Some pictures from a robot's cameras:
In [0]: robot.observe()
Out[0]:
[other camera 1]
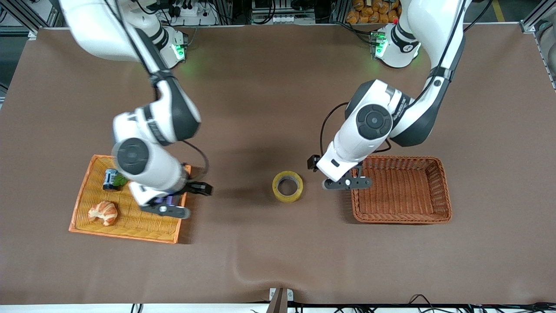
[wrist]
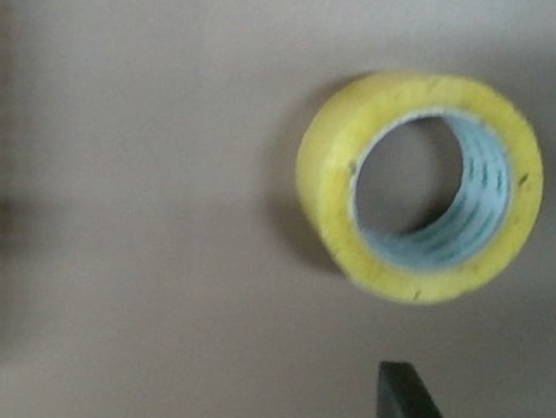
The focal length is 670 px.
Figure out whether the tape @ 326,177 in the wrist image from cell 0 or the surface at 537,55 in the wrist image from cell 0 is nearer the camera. the tape @ 326,177 in the wrist image from cell 0
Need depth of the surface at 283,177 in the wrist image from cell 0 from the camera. 356 mm
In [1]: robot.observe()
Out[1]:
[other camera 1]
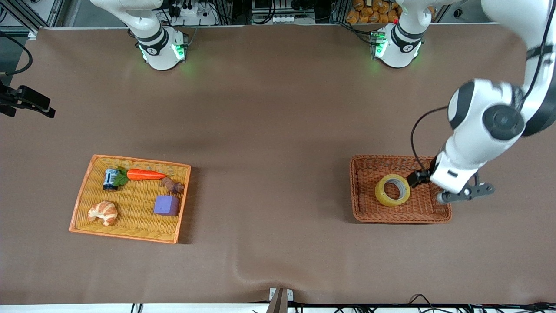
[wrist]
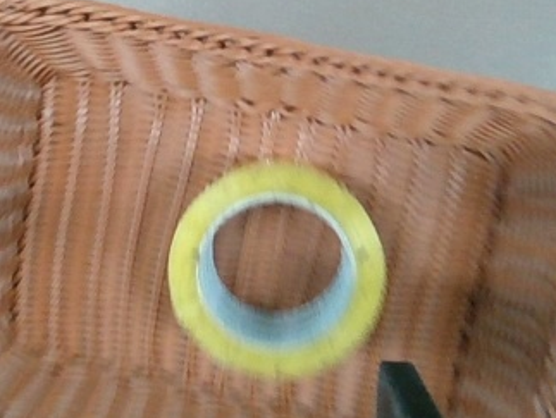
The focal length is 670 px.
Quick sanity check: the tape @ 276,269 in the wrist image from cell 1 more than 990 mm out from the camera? no
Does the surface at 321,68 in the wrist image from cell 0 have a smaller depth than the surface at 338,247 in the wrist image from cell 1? yes
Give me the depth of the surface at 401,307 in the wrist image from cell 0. 390 mm
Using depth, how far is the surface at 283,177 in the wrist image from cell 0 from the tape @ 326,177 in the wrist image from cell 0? 51 mm
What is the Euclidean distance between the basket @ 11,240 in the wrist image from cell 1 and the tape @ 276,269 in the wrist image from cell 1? 161 mm
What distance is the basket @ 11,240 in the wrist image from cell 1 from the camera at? 394 mm
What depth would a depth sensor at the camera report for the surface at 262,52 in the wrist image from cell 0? 335 mm
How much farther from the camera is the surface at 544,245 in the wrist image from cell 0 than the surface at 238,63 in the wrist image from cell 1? 54 mm
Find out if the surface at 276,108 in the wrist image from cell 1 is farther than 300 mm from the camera yes
